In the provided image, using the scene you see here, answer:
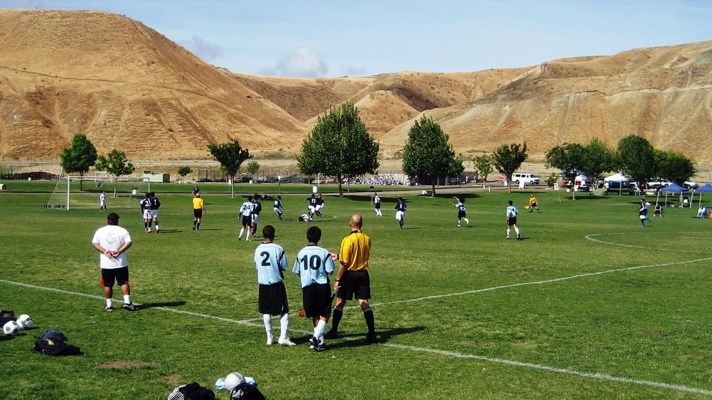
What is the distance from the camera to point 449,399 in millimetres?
10075

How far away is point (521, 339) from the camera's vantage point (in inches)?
548

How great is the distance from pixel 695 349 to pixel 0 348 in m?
11.6

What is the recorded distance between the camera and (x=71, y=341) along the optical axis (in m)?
12.8

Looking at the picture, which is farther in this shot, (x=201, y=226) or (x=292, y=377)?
(x=201, y=226)

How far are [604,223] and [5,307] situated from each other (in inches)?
1693

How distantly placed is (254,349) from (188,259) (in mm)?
13667

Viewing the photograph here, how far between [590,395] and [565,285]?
35.8 feet

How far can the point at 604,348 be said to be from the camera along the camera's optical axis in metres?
13.2

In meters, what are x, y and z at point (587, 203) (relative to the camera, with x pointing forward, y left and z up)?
(81.03, -24.38, -0.43)

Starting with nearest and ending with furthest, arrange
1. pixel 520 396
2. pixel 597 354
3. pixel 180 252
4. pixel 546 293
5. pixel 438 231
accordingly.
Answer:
pixel 520 396 → pixel 597 354 → pixel 546 293 → pixel 180 252 → pixel 438 231

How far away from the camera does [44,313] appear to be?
15207 mm

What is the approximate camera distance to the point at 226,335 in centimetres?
1373

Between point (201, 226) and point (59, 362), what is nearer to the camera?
point (59, 362)

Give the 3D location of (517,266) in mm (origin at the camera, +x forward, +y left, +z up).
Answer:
(25253, -5313, -2197)

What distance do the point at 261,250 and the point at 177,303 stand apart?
4820 mm

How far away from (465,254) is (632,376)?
57.3ft

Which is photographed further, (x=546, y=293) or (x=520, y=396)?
(x=546, y=293)

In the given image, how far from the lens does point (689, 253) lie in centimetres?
3094

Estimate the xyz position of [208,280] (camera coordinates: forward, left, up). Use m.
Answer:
(20.78, 4.07, -2.22)

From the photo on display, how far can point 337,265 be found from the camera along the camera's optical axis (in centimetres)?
2503

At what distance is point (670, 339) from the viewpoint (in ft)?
45.9

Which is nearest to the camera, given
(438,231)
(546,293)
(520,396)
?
(520,396)
